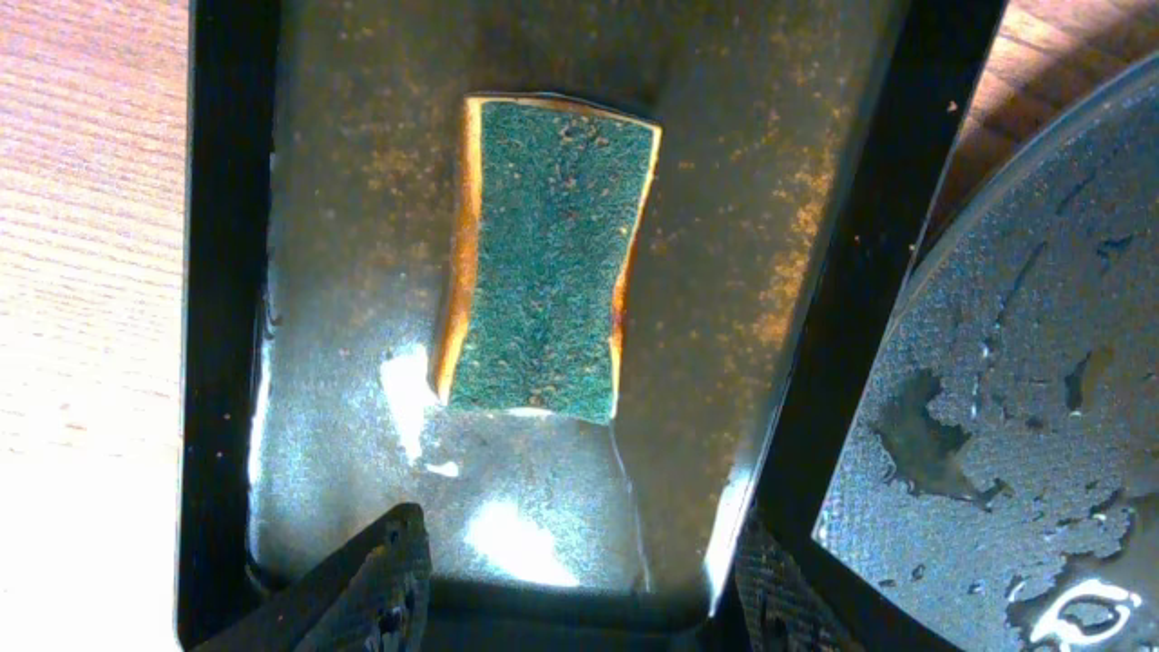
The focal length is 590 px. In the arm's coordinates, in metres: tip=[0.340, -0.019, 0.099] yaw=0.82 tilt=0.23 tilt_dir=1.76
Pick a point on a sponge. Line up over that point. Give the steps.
Sponge: pixel (556, 165)
Going straight down, the gripper lands at: (544, 369)
Gap right in the picture ≈ 0.004 m
Gap up in the picture ≈ 0.057 m
Picture right, in the arm's axes = (cos(yaw), sin(yaw)) = (cos(0.82), sin(0.82)) = (0.682, 0.731)
Picture up, in the arm's axes = (-sin(yaw), cos(yaw)) = (-0.731, 0.682)
Move = gap right × picture right + gap up × picture up = 0.004 × (0.682, 0.731) + 0.057 × (-0.731, 0.682) = (-0.039, 0.042) m
New position = tip + move = (0.340, -0.019) + (-0.039, 0.042) = (0.301, 0.023) m
Length of the move = √((-0.039)² + 0.042²) = 0.057 m
Lined up already (within 0.02 m)? 0.057 ≥ 0.02, so no
